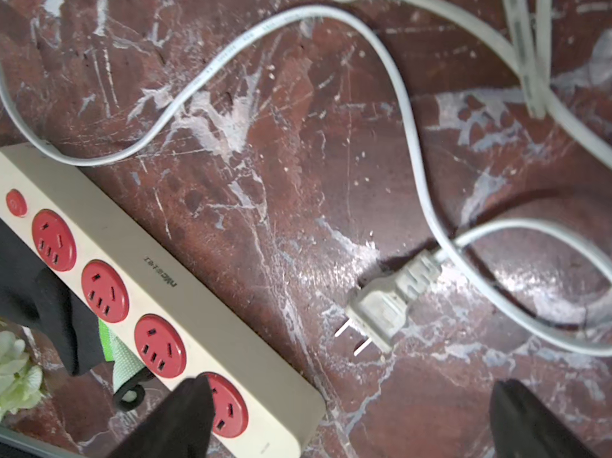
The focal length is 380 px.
**Question:** what sideways move puts the gripper in line with the black glove seen at (16, 289)?
A: 25.7 cm right
B: 25.7 cm left
**Answer:** B

**Question:** distance gripper fingertips→the cream power strip seen at (154, 303)?
A: 26.5 cm
B: 15.1 cm
**Answer:** B

**Question:** remaining gripper advance to the plug seen at (377, 310)?
A: 9.4 cm
B: 13.9 cm
C: 20.6 cm
D: 6.3 cm
**Answer:** D

**Question:** In which lateral direction, left or right, does the plug seen at (377, 310) sit relative to the gripper?
A: left
B: right
**Answer:** B

**Question:** What is the forward (approach-axis) distance from the jaw tips to the black glove seen at (16, 289)?
A: 39.4 cm
B: 10.1 cm
C: 25.1 cm
D: 15.9 cm
**Answer:** D

